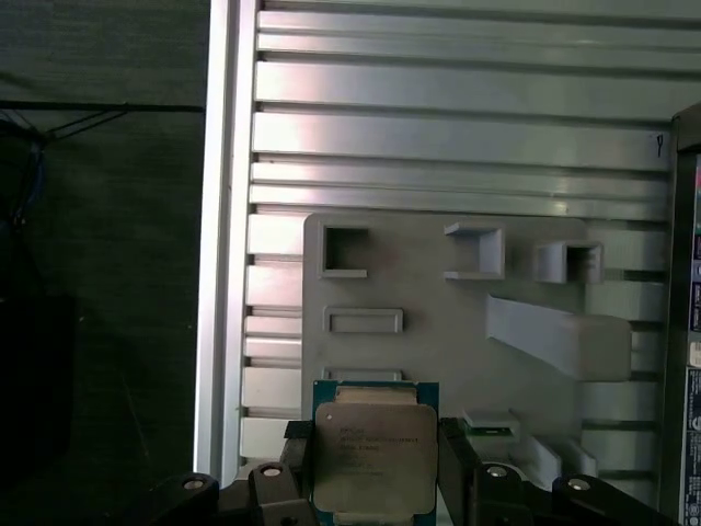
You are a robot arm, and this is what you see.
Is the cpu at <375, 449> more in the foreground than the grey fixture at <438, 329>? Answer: Yes.
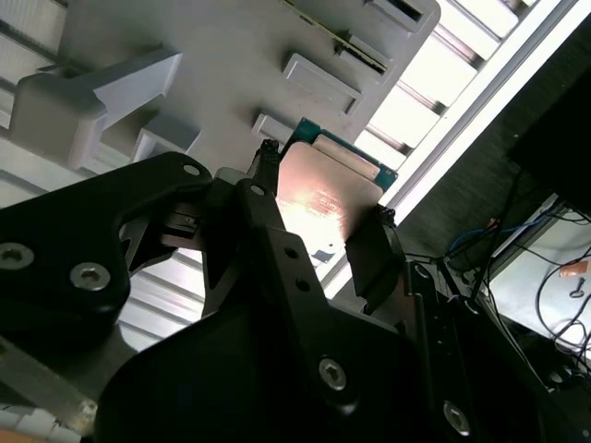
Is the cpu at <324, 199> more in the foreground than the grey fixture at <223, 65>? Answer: Yes.
